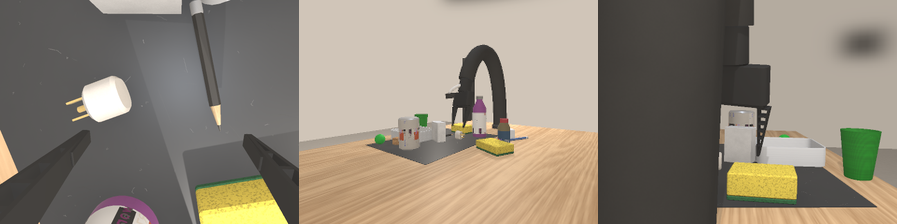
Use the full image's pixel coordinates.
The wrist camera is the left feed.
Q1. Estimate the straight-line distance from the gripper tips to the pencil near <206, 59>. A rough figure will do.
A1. 7cm

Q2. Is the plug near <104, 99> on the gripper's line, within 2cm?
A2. no

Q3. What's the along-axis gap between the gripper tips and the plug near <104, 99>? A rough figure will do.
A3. 2cm

